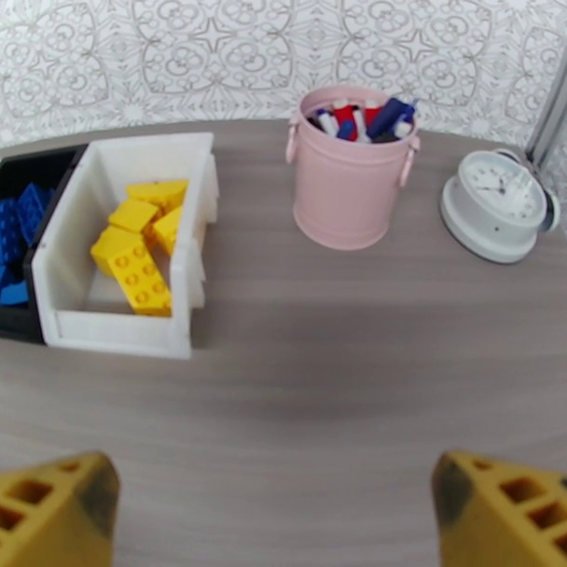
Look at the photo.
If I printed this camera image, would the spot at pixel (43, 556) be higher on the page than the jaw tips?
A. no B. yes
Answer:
A.
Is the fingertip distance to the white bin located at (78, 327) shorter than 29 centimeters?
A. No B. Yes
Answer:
B.
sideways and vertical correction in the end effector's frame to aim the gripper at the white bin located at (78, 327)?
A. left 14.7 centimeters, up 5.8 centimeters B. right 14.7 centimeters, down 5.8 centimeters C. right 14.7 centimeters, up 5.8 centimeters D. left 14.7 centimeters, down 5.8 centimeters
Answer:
D.
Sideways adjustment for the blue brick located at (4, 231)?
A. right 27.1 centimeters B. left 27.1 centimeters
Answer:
B.
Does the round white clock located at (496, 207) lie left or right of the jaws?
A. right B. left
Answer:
A.
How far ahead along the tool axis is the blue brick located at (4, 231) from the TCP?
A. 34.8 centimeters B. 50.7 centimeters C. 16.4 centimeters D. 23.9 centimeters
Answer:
D.
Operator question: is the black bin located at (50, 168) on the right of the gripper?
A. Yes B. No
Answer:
B.
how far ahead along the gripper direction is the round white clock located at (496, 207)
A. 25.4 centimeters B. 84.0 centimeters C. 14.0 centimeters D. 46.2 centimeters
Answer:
A.
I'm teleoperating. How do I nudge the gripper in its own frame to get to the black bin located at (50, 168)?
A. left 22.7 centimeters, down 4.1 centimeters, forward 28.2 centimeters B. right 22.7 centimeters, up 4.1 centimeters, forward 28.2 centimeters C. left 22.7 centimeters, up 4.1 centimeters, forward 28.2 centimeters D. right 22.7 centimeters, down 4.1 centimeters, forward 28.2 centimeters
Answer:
C.
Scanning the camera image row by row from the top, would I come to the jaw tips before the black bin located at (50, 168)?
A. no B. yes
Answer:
A.
